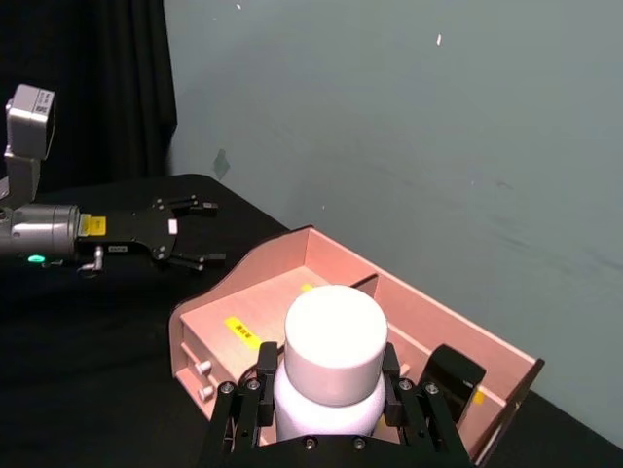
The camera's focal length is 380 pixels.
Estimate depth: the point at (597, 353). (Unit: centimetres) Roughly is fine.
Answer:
Maybe 42 cm.
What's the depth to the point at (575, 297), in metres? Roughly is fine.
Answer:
The camera is 0.42 m from the point at (575, 297).
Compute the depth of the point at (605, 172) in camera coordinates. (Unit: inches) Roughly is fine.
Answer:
15 in, roughly.
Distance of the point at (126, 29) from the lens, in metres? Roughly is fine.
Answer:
Somewhere near 0.88 m.
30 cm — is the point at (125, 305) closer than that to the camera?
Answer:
nope
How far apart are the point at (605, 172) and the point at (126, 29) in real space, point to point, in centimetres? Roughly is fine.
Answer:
Approximately 97 cm.
